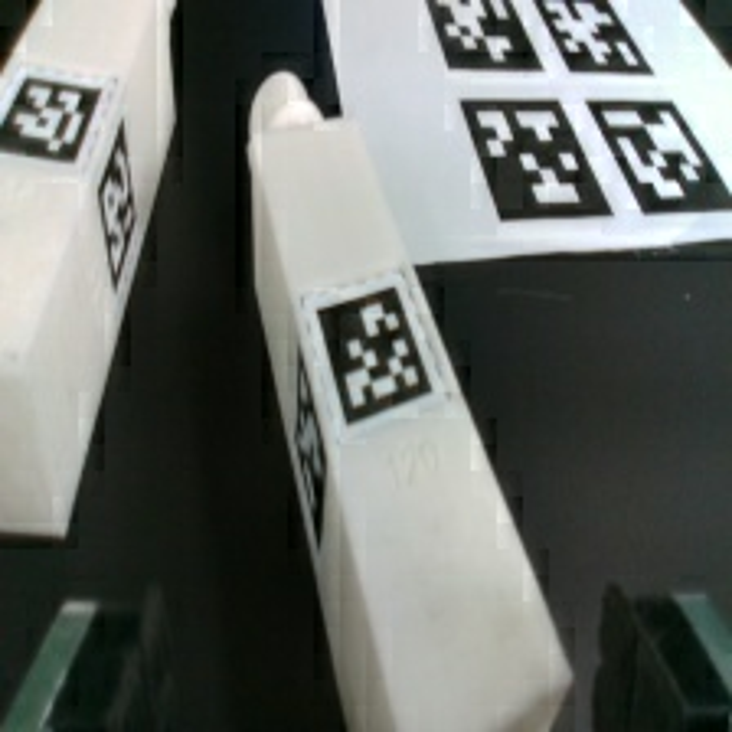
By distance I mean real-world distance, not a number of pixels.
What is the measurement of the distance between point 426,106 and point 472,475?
14.4cm

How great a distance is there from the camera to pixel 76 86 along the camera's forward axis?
0.139 meters

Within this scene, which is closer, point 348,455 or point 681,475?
point 348,455

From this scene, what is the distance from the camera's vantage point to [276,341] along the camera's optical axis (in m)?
0.135

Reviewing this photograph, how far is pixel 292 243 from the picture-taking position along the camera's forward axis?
121mm

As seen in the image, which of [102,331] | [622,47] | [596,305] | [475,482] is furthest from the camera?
[622,47]

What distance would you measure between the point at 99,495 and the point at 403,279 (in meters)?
0.079

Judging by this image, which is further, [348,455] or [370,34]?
[370,34]

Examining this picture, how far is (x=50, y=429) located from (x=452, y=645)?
0.089 m

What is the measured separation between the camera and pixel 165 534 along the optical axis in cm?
12.4

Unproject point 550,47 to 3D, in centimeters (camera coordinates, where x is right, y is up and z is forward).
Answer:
(8.9, 8.8, 25.8)

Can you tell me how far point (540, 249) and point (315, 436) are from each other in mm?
115

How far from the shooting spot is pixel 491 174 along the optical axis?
205 millimetres

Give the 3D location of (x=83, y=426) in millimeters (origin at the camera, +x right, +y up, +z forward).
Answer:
(-70, -9, 127)

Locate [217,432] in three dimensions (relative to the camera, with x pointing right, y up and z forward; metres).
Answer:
(-0.041, -0.011, 0.138)

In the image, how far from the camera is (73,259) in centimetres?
11.9

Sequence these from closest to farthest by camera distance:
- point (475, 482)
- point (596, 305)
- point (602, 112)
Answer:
point (475, 482) → point (596, 305) → point (602, 112)

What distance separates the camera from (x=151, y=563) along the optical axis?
0.120 meters

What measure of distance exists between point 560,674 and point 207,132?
0.163 meters

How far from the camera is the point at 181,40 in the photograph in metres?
0.218

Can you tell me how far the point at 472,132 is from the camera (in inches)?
8.50

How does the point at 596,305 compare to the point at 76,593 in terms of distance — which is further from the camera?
the point at 596,305

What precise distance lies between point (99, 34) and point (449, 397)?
12.0 cm
